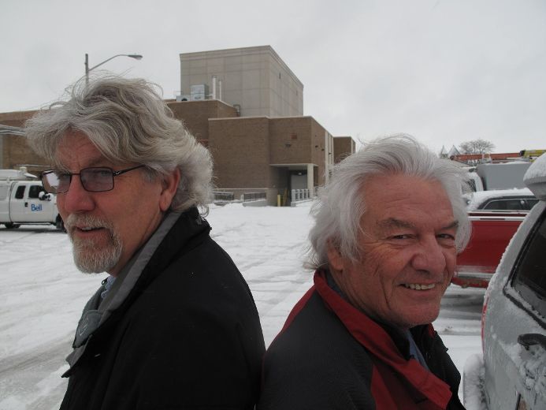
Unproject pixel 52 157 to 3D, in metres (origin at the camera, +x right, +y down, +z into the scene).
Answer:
(-0.98, -0.21, 1.87)

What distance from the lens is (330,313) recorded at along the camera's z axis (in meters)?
1.50

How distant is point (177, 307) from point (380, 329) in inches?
26.6

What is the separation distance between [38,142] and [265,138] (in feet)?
139

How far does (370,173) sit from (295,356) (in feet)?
2.32

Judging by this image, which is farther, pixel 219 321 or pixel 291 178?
pixel 291 178

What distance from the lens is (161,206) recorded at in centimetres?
179

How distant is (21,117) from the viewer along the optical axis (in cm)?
4838

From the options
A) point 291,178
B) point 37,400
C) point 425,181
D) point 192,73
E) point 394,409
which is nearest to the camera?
point 394,409

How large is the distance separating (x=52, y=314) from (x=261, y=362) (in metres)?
5.38

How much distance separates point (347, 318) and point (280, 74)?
6196cm

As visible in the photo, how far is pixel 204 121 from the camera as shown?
4556 cm

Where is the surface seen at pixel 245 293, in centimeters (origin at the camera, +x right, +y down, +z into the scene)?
(-10, 33, 158)

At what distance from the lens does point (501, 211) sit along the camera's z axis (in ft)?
21.1

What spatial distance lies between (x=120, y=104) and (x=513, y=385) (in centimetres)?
192

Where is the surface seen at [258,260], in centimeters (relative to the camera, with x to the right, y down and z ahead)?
(-33, 129, 973)

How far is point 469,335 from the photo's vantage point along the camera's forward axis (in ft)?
16.3

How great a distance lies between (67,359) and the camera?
1648 millimetres

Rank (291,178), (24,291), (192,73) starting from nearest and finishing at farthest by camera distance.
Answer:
(24,291) < (291,178) < (192,73)

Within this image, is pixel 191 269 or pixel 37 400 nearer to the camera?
pixel 191 269

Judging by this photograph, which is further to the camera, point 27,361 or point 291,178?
point 291,178

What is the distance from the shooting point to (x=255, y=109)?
184 ft

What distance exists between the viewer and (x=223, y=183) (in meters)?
44.5
